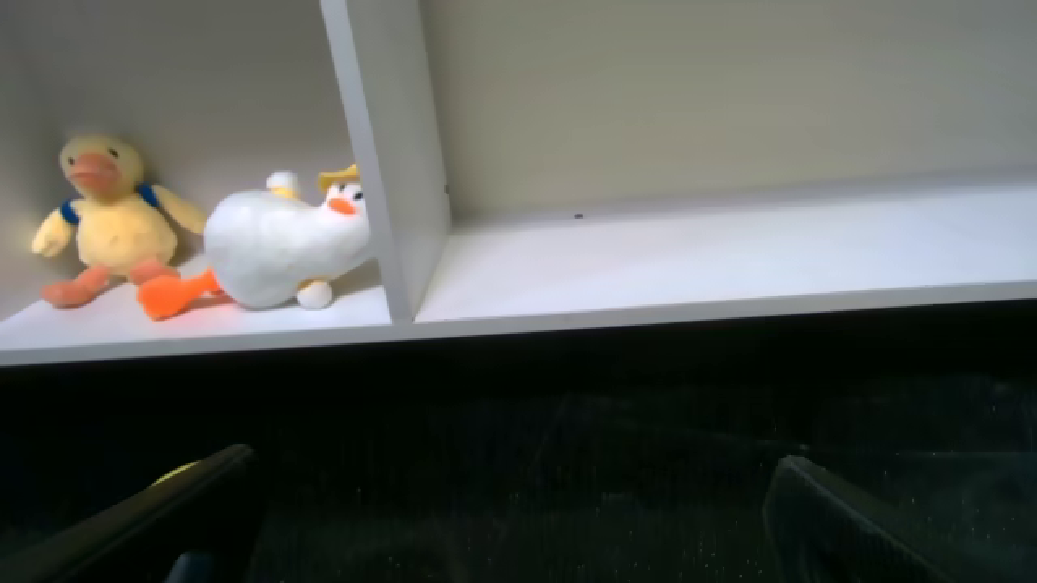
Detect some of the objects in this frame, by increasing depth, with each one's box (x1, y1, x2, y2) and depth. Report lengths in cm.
- white duck plush toy: [138, 167, 371, 319], 32.3 cm
- yellow duck plush toy: [31, 136, 206, 308], 39.6 cm

